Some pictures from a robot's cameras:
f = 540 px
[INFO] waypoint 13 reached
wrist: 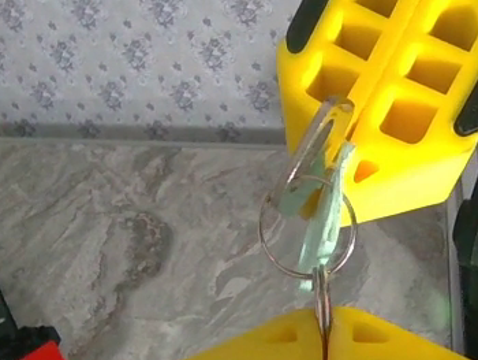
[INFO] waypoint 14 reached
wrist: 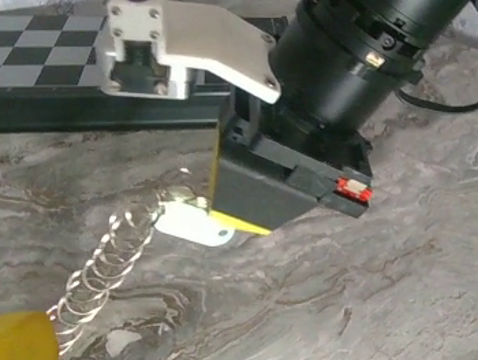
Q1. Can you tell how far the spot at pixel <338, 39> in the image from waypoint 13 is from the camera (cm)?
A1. approx. 12.3 cm

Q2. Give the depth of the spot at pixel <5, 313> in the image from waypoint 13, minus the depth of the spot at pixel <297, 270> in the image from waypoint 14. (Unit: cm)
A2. 9.7 cm

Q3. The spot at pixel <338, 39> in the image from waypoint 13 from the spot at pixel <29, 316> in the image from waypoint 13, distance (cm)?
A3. approx. 50.4 cm

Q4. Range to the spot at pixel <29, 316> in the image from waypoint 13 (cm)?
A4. approx. 54.7 cm

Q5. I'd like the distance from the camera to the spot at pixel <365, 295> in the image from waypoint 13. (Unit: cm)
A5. approx. 49.1 cm

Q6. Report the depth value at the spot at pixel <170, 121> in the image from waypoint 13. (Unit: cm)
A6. approx. 83.1 cm

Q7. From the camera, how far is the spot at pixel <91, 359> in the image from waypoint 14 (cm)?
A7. approx. 35.7 cm

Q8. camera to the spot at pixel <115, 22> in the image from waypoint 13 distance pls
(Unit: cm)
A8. approx. 75.2 cm

